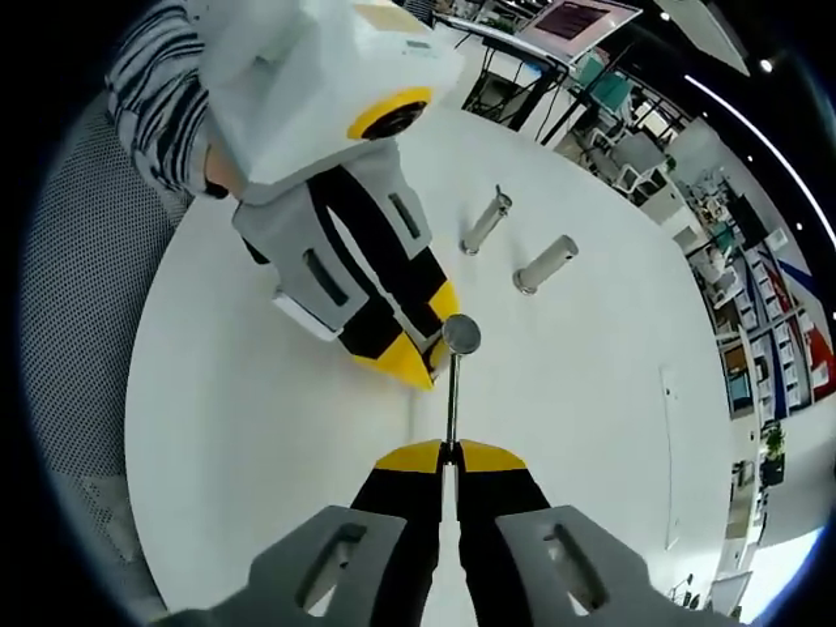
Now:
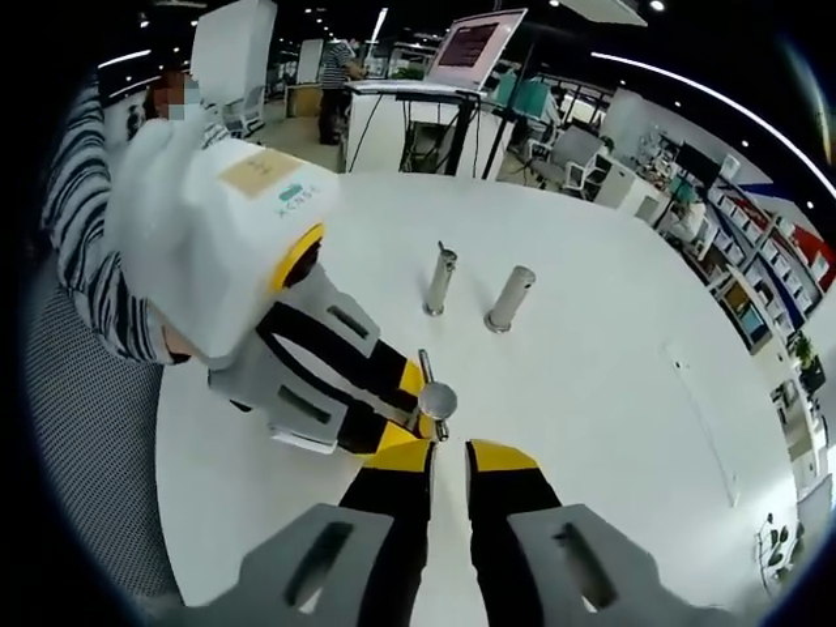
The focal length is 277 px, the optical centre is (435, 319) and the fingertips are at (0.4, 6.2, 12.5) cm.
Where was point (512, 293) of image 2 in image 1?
[549, 260]
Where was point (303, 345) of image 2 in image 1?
[346, 223]
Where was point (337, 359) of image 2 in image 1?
[376, 251]
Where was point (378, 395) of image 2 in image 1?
[401, 305]
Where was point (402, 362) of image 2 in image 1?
[441, 280]
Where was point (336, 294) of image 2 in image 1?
[402, 184]
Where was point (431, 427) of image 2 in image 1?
[445, 359]
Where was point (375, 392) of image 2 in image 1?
[399, 301]
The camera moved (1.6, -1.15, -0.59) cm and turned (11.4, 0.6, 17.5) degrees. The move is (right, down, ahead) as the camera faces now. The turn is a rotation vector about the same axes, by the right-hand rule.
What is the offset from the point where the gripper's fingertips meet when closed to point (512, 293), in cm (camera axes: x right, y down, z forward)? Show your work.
In image 1: (549, 260)
Lens distortion: too large to triangulate
Depth by eye ≈ 22.0 cm
Right of the camera ≈ 6.3 cm
Down from the camera ≈ -2.1 cm
From the fingertips = (right, down, depth) - fingertips = (6.3, -2.1, 22.0) - (0.4, 6.2, 12.5) = (5.9, -8.3, 9.5) cm
Would closing now pinch that exact spot? no
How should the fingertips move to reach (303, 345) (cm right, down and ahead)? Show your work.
In image 1: (346, 223)
Lens distortion: too large to triangulate
Depth by eye ≈ 13.8 cm
Right of the camera ≈ -7.2 cm
Down from the camera ≈ 1.4 cm
From the fingertips = (right, down, depth) - fingertips = (-7.2, 1.4, 13.8) - (0.4, 6.2, 12.5) = (-7.6, -4.8, 1.3) cm
Would closing now pinch that exact spot? no
